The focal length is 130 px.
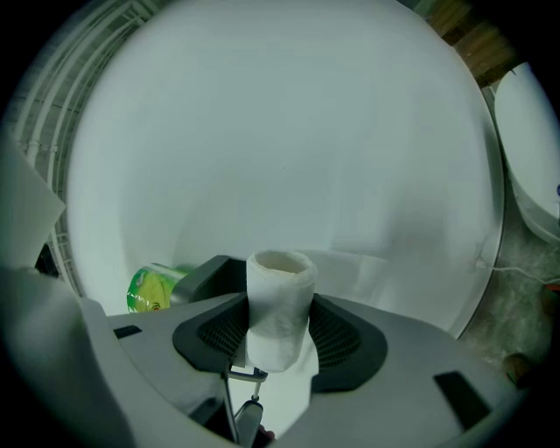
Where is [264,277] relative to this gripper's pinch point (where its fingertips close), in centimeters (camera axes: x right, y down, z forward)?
(-0.2, -2.3, -3.4)

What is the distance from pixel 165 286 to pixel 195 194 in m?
0.12

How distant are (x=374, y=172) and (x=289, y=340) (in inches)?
7.67

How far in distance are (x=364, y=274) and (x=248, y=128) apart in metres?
0.25

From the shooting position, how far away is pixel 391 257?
0.15 m

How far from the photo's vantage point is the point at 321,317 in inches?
2.82

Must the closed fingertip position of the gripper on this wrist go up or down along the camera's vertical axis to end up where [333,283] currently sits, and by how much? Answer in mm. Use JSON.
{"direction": "down", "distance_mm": 25}

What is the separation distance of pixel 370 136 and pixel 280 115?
0.384 ft

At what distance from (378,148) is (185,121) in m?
0.27

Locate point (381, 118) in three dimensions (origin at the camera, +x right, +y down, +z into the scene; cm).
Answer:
(13.6, -14.5, 12.4)

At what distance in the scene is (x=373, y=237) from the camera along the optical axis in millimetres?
151

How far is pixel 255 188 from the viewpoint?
0.15 metres

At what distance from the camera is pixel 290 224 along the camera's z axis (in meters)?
0.16

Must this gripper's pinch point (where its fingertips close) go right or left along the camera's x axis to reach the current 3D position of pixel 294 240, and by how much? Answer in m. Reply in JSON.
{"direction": "right", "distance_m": 0.024}

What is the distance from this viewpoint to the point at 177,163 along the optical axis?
0.497 feet

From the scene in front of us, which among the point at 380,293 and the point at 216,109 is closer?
the point at 216,109

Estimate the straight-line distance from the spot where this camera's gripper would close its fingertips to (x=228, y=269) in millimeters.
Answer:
79

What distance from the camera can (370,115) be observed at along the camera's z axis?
125mm

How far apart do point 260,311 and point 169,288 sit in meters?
0.12

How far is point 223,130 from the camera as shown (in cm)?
14.2

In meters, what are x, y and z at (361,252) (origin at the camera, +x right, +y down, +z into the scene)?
(0.106, 0.036, 0.155)

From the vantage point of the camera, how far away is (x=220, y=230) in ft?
0.53

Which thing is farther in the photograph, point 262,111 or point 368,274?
point 368,274

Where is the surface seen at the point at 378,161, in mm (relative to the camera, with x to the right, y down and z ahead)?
(124, -81, 135)
